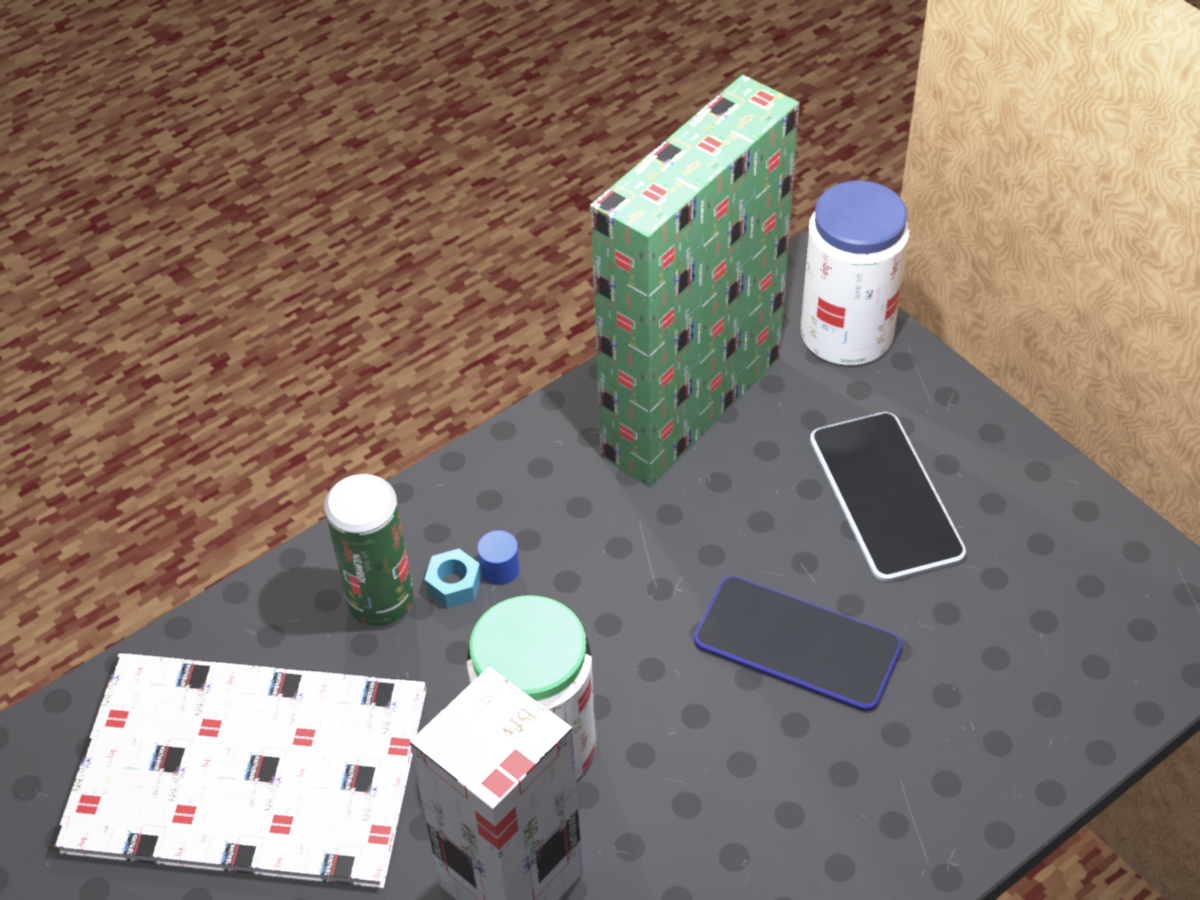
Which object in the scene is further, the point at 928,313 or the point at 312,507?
the point at 312,507

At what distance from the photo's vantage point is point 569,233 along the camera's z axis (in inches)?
109.30

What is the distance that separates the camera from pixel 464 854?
1.198 metres

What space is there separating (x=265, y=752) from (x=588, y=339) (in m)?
1.367

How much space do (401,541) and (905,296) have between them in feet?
2.374

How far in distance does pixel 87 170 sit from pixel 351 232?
0.462m

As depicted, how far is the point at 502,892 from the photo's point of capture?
1193 mm

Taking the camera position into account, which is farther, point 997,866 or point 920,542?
point 920,542

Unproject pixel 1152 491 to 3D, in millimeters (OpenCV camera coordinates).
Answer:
(520, 39, 1707)

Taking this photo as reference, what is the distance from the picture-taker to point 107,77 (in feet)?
9.971

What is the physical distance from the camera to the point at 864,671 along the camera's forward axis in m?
1.380

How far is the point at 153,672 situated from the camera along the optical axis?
4.567 feet

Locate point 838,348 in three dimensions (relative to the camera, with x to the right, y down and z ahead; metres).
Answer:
(0.206, -0.088, 1.565)

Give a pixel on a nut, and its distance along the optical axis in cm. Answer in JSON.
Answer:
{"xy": [449, 567], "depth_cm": 144.9}

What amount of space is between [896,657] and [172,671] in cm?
55.5

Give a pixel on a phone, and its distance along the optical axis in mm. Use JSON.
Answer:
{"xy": [798, 643], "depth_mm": 1397}

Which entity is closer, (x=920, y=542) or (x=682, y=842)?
(x=682, y=842)

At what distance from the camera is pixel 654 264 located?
131.1 cm

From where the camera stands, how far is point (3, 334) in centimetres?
267.3
